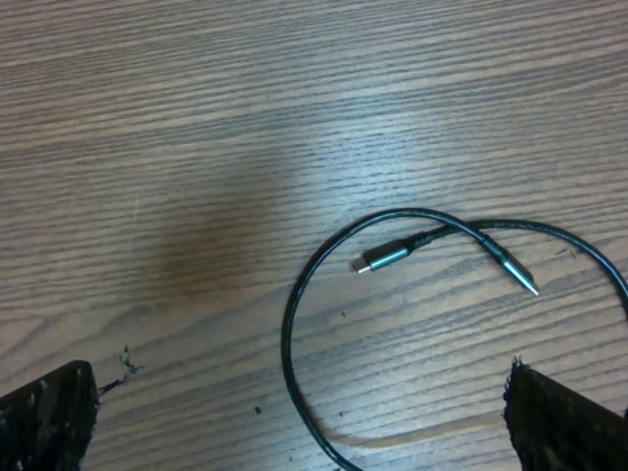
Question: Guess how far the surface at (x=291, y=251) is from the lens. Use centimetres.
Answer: Roughly 22.9 cm from the viewpoint.

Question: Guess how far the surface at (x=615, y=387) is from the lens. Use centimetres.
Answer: Roughly 24.2 cm from the viewpoint.

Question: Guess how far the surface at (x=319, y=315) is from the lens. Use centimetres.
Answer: Roughly 23.2 cm from the viewpoint.

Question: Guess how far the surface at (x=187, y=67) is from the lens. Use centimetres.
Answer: Roughly 22.0 cm from the viewpoint.

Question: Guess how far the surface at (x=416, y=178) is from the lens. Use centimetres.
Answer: Roughly 22.9 cm from the viewpoint.

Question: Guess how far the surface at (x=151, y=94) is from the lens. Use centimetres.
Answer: Roughly 22.0 cm from the viewpoint.

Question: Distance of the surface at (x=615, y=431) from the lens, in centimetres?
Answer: Roughly 6.6 cm from the viewpoint.

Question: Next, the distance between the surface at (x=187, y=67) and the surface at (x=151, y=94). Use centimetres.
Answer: roughly 2.4 cm

